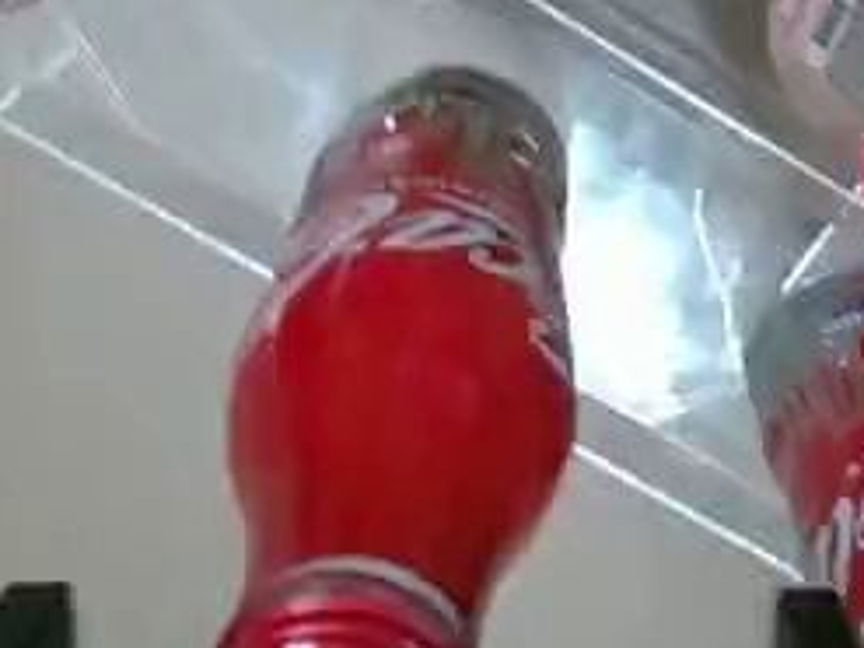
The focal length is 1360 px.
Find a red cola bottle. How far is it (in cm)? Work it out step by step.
Position in the image: (407, 373)
Opposite edges: (230, 467), (547, 503)
Apparent size = sqrt((547 - 230)^2 + (503 - 467)^2) = 319 px
Real size ≈ 4.1 cm
Depth = focal length * real size / apparent size = 1360 * 4.1 / 319 = 17.5 cm
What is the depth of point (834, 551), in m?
0.23
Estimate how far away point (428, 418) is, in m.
0.17
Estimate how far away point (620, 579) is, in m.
0.51
